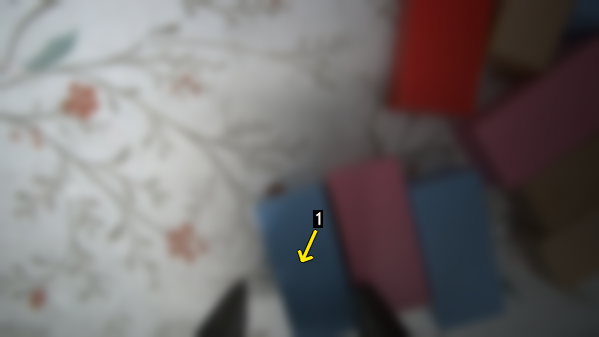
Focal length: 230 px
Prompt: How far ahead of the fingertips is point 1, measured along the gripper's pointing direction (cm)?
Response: Around 0.7 centimetres.

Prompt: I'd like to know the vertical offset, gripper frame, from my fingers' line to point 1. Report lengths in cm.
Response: 1.2 centimetres up.

